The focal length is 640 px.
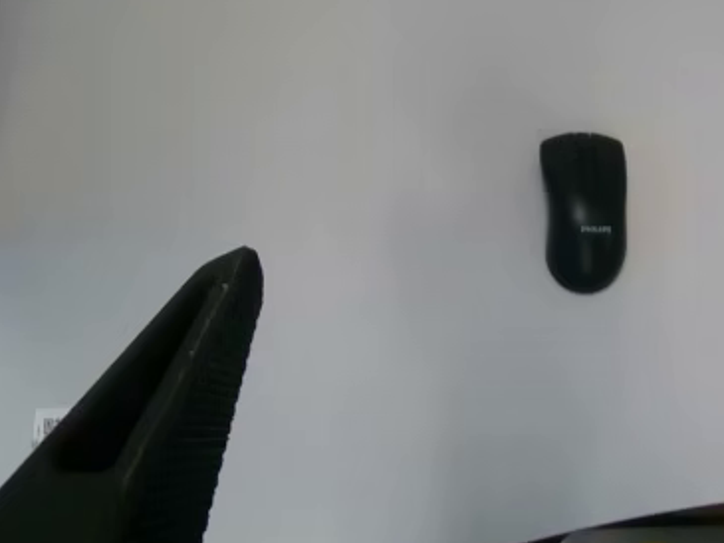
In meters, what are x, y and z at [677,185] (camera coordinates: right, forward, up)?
(0.228, 0.438, 0.063)

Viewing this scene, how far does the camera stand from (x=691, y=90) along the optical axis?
0.452m

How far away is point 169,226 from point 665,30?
0.390 m

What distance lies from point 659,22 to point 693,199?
0.463ft

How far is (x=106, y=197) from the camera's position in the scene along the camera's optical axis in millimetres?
466

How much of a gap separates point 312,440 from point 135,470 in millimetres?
356

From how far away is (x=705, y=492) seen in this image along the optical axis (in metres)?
0.395

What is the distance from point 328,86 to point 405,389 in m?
0.223

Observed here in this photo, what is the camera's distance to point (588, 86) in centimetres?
45.9

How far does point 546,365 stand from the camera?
41.9 centimetres

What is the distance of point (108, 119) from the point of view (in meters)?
0.478

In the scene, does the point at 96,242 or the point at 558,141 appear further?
the point at 96,242

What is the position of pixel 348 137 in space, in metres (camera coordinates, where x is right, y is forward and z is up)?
(-0.008, 0.462, 0.094)

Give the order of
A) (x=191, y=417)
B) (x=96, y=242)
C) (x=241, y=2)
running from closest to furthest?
(x=191, y=417) < (x=96, y=242) < (x=241, y=2)

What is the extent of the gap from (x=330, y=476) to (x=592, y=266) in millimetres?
220

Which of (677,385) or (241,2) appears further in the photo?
(241,2)

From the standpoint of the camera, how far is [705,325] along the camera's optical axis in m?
0.416

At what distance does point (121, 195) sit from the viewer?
465 mm

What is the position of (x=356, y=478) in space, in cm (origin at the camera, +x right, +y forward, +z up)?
(-0.3, 41.3, -13.4)

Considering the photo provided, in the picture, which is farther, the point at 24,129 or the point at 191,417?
the point at 24,129

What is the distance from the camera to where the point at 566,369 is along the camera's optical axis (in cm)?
41.7

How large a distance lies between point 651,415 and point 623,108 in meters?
0.223

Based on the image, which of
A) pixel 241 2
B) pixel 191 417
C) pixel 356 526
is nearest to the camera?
pixel 191 417
